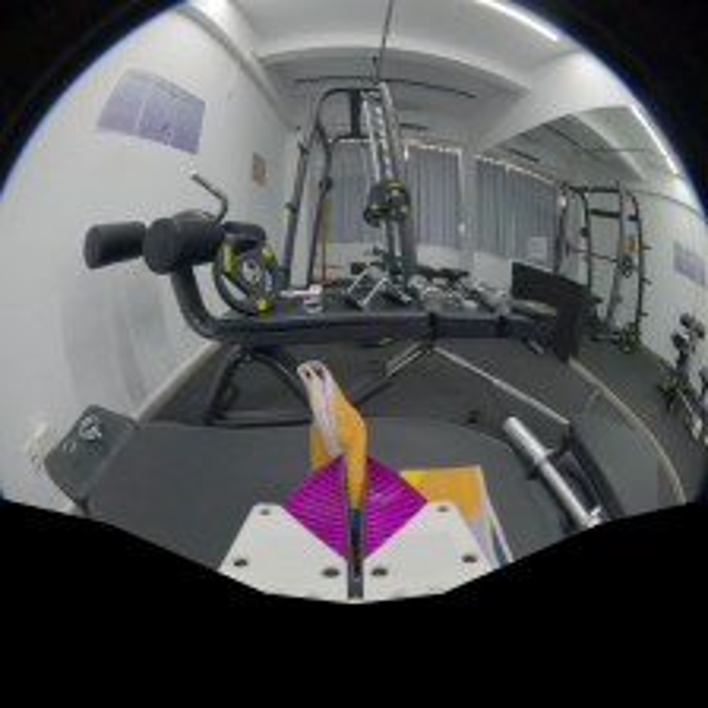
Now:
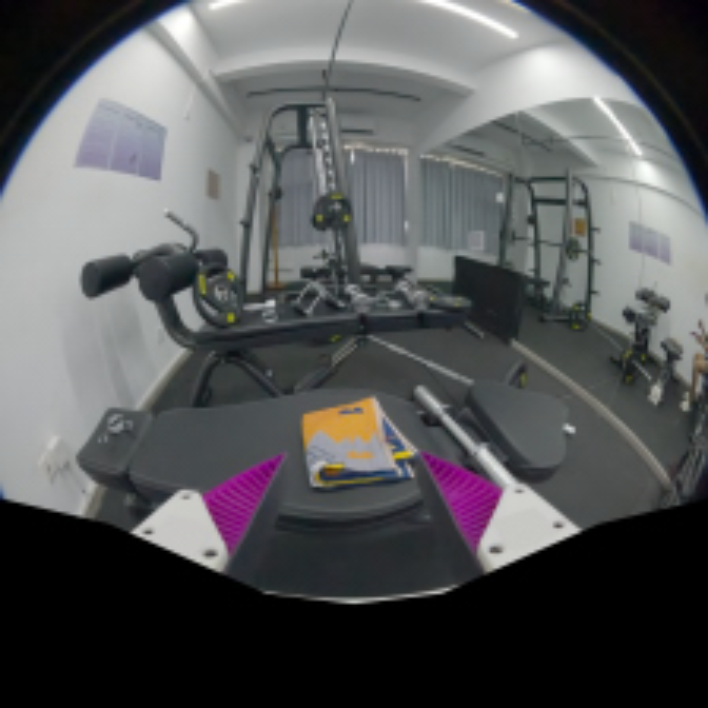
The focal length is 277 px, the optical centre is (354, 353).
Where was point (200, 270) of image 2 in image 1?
[227, 241]
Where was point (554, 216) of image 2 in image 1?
[607, 230]
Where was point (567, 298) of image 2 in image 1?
[619, 318]
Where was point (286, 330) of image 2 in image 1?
[332, 324]
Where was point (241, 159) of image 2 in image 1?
[290, 147]
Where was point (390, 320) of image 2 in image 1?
[466, 324]
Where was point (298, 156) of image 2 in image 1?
[350, 148]
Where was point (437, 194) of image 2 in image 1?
[493, 198]
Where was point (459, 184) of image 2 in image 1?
[515, 190]
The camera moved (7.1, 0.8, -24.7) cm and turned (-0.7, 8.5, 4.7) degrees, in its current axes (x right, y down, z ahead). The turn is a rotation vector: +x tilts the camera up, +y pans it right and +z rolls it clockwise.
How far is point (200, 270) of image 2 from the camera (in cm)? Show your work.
Same point in image 1: (227, 241)
Lens distortion: too large to triangulate
Depth ~ 87.5 cm
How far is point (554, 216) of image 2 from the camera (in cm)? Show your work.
Same point in image 1: (607, 230)
Lens distortion: too large to triangulate
Depth ~ 345.3 cm
